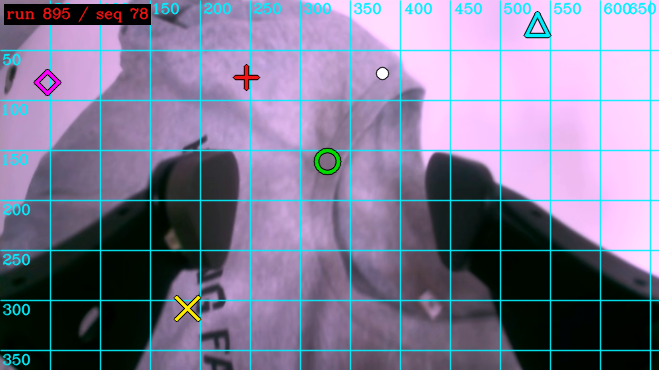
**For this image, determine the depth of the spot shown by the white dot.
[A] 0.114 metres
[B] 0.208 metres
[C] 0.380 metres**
B

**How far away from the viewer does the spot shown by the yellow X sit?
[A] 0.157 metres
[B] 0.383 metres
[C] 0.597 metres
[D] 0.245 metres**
D

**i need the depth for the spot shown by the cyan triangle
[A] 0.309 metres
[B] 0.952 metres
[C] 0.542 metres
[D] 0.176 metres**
D

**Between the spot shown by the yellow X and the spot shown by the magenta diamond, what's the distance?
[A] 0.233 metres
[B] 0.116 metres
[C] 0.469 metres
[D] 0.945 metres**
C

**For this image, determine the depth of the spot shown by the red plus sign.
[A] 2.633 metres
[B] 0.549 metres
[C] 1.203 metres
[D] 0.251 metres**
D

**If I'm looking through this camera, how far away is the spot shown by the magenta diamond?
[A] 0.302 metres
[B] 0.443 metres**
B

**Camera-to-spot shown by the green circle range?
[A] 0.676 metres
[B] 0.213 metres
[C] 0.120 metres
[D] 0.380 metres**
B

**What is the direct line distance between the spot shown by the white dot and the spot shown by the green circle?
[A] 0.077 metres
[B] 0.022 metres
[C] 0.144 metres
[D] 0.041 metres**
A

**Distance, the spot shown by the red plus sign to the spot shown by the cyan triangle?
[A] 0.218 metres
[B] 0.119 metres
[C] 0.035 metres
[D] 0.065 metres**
A

